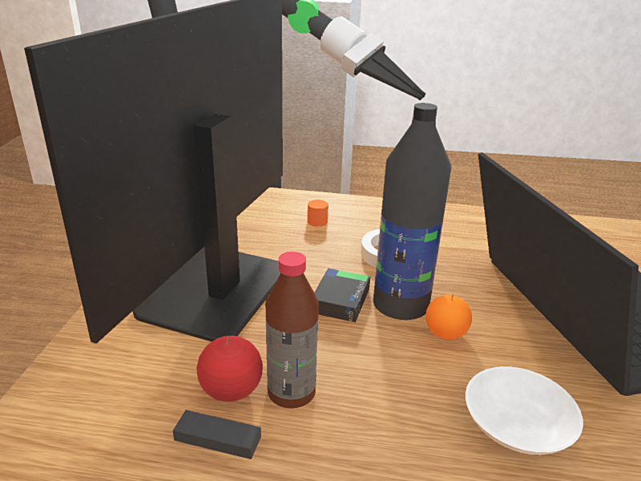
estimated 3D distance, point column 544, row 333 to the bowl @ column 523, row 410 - 175 mm
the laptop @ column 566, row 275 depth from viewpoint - 738 mm
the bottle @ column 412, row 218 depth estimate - 751 mm
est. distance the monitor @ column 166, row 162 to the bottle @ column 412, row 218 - 325 mm
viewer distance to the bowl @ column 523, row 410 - 682 mm
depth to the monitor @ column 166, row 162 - 682 mm
